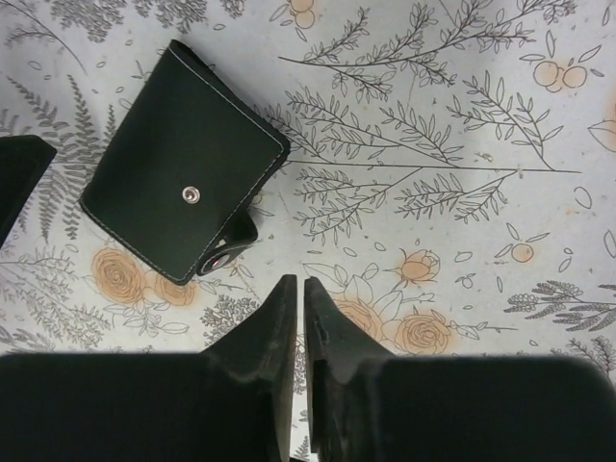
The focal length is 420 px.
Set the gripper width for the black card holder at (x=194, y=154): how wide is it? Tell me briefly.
roughly 7.5 cm
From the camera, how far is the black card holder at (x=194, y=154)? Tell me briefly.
Close to 20.0 cm.
